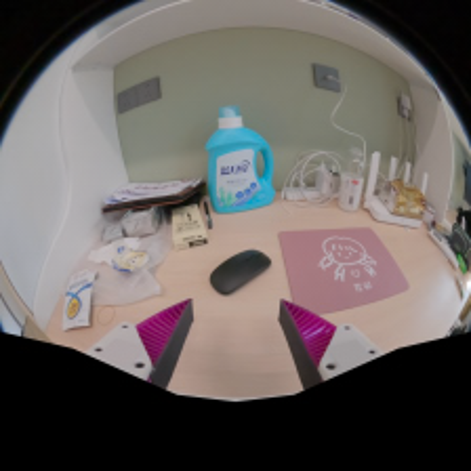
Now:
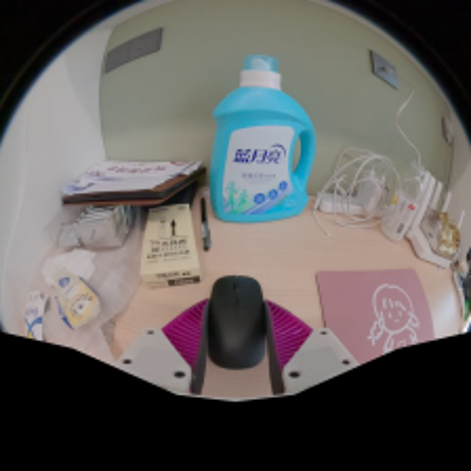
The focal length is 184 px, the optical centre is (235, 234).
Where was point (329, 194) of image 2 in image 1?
[290, 187]
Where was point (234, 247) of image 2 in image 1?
[227, 225]
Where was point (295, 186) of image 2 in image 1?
[263, 185]
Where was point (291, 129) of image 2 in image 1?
[251, 149]
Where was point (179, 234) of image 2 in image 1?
[193, 219]
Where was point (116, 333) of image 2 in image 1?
[157, 275]
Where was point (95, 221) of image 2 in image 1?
[136, 218]
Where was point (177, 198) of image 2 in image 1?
[189, 201]
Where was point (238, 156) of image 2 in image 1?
[223, 171]
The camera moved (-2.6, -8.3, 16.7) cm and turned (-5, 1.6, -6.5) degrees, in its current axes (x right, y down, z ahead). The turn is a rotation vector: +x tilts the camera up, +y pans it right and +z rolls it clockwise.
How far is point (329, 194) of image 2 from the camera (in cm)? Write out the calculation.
Match in image 1: (290, 187)
Lens distortion: too large to triangulate
Depth ≈ 36.6 cm
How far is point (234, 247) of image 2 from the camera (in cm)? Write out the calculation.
Match in image 1: (227, 225)
Lens distortion: small
Without the rotation = (227, 225) rotated by (5, -1.6, 6.5) degrees = (224, 208)
Parallax in y = 208 - 247 = -39 px
Pixels from centre = 208 - 234 = -26 px
Depth = (focal length * move down - pixels from centre * move ahead) / parallax = (184 * (-8.3) - (-26) * 16.7) / (-39) = (-1527.2 - (-434.2)) / (-39) = -1093 / (-39) = 28.0 cm
